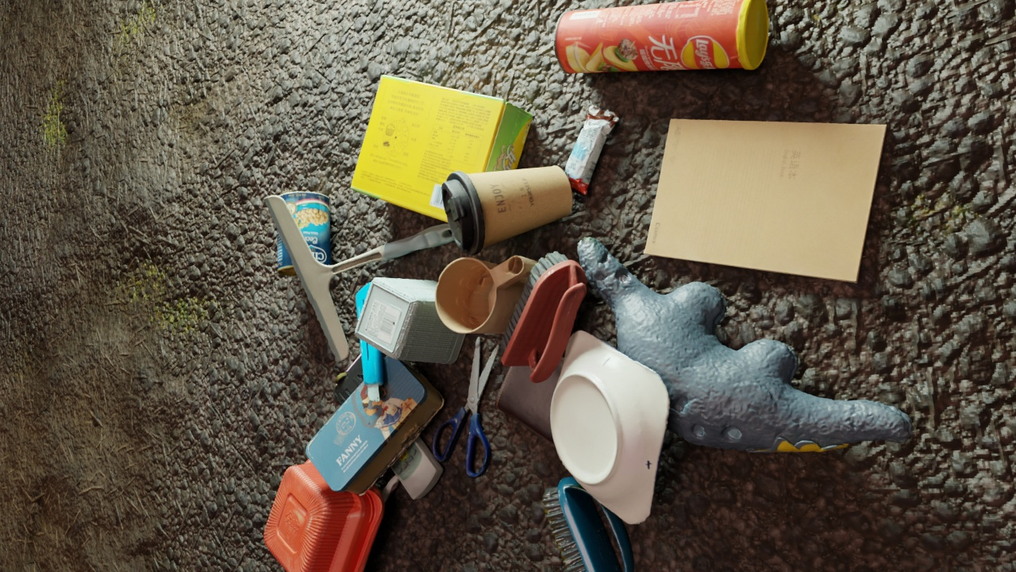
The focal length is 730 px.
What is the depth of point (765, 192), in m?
0.723
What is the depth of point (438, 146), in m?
0.886
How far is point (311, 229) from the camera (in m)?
1.004
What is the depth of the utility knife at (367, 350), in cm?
92.4
